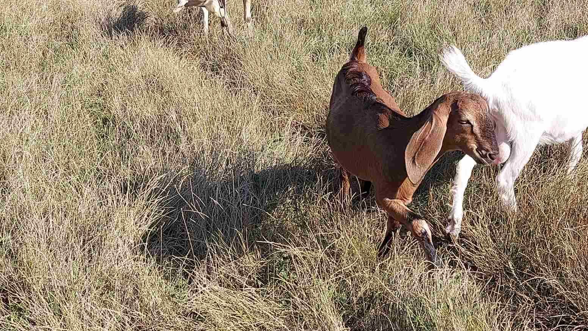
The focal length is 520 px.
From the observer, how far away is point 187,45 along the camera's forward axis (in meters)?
5.86

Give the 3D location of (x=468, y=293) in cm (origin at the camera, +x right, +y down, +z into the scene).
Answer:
(83, 61, 246)

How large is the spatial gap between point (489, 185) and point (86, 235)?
237cm

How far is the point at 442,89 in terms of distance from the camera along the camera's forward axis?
412 centimetres

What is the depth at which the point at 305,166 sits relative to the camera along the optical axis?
367cm

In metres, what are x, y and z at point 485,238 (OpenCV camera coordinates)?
(1.02, 0.39, 2.76)

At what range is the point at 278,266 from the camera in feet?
9.37

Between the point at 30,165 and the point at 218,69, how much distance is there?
89.7 inches

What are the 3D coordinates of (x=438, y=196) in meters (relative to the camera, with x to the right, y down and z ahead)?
(0.89, 0.19, 3.19)

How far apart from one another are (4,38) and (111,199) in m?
3.65

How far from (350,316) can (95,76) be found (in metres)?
3.61

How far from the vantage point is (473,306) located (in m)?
2.38

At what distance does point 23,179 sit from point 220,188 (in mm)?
1224

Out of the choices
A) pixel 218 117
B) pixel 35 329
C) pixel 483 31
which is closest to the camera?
pixel 35 329

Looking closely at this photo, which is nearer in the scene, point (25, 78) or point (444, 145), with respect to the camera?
point (444, 145)

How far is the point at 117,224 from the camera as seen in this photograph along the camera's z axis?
2984 mm

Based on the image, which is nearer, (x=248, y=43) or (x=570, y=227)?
(x=570, y=227)

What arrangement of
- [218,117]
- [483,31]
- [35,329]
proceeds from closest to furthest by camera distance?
1. [35,329]
2. [218,117]
3. [483,31]

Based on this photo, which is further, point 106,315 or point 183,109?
point 183,109

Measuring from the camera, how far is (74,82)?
4.81m

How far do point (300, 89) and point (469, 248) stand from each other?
2.14 m

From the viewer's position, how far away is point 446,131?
2.43m

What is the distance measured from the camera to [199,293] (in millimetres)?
2612
